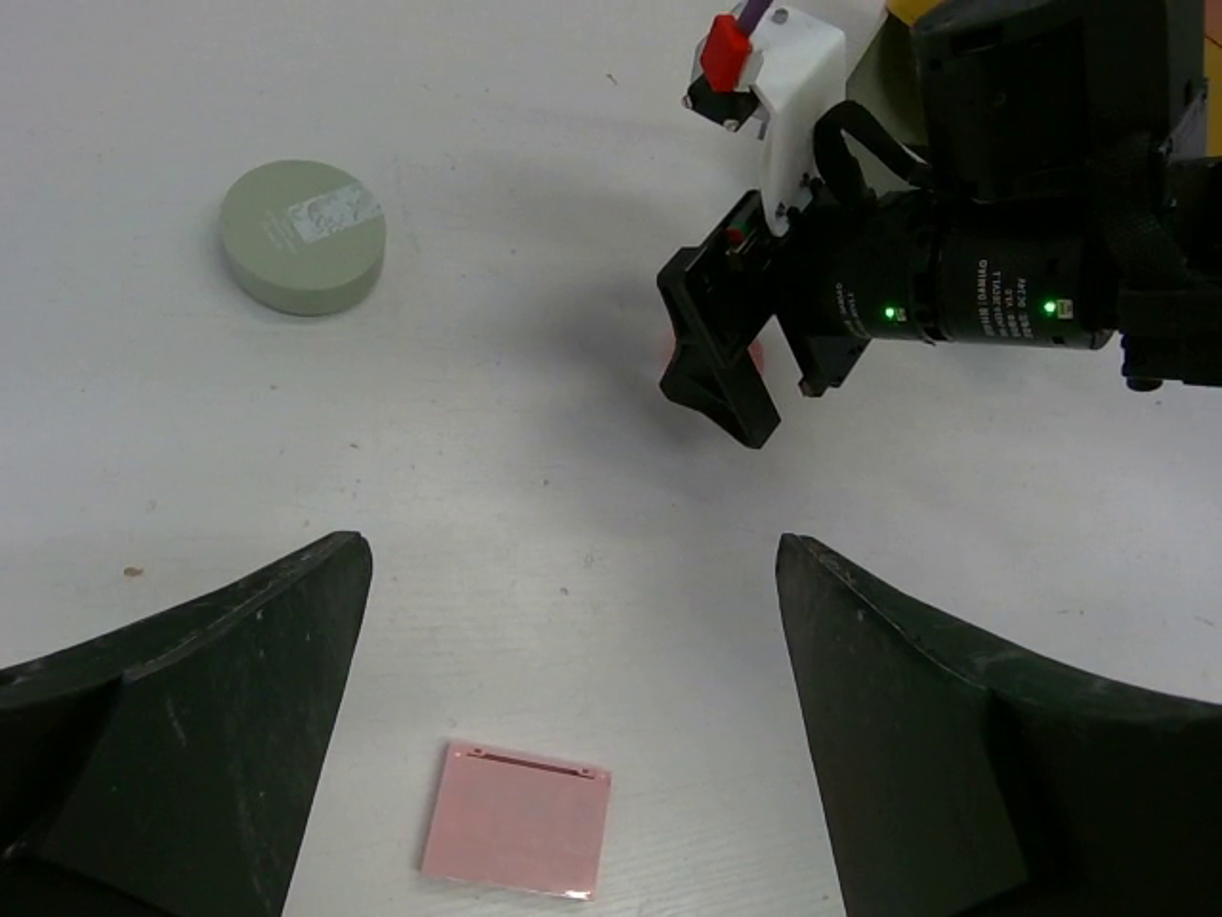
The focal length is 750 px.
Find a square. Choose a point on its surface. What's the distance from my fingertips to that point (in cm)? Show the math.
Where the fingertips would meet: at (569, 550), depth ≈ 14.9 cm
Square: at (516, 818), depth ≈ 31.4 cm
Forward = object depth − fingertip depth = 31.4 − 14.9 = 16.5 cm
Right of the fingertips ≈ -2.8 cm
Down from the fingertips ≈ 13.2 cm
Straight-line distance = √(forward² + right² + down²) = √(16.5² + (-2.8)² + 13.2²) = 21.3 cm
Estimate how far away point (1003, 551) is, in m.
0.452
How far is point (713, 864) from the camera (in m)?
0.339
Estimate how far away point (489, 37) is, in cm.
47.6
